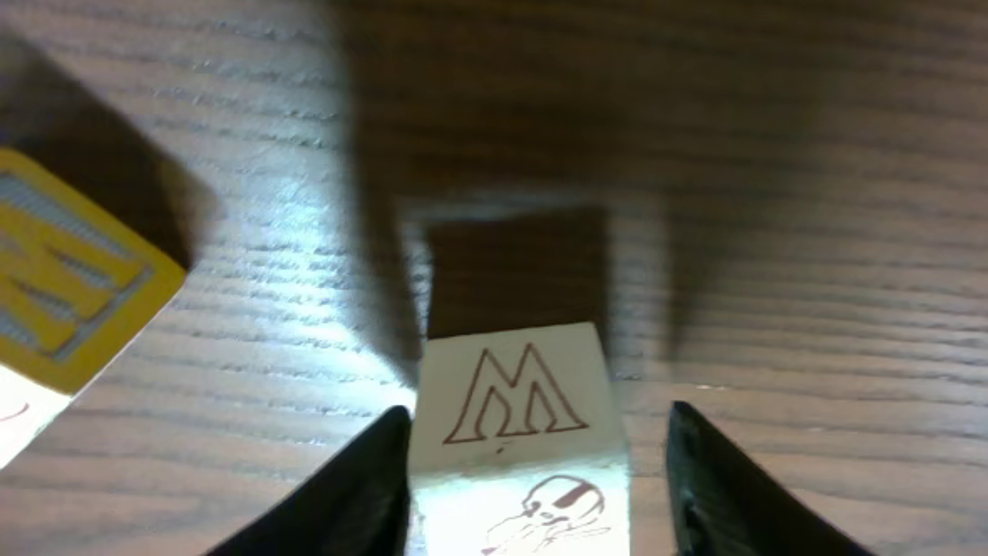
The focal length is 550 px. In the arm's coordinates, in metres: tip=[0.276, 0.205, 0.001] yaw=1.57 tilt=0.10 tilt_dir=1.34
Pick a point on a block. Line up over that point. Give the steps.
Block: at (519, 447)
Spot straight below the gripper: (529, 451)
Error right in the image ≈ -0.002 m
Error up in the image ≈ 0.015 m
Image right, in the arm's axes = (cos(yaw), sin(yaw)) = (cos(1.57), sin(1.57)) = (0.001, 1.000)
Image up, in the arm's axes = (-sin(yaw), cos(yaw)) = (-1.000, 0.001)
Move = error right × image right + error up × image up = -0.002 × (0.001, 1.000) + 0.015 × (-1.000, 0.001) = (-0.015, -0.002) m
Goal = tip + move = (0.276, 0.205) + (-0.015, -0.002) = (0.261, 0.203) m
Distance to move = √((-0.015)² + (-0.002)²) = 0.015 m
Lined up before the move (within 0.02 m)? 0.015 < 0.02, so yes
